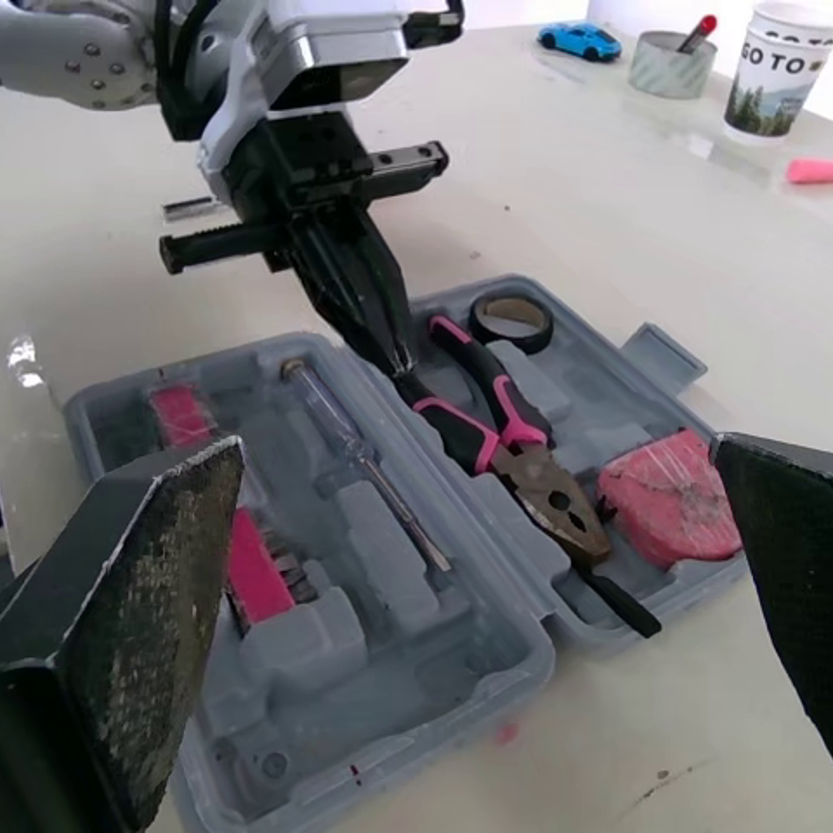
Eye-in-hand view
Query: the black tape roll how wide
No need to be exact.
Result: 2 inches
Query: What's the camera depth reading for the black tape roll? No need to be exact.
Result: 14 inches
Query: Determine whether the tool case or the pliers is closer to the camera.
Result: the tool case
Query: Estimate depth: the screwdriver located at (337, 424). No need to be exact.
Result: 12 inches
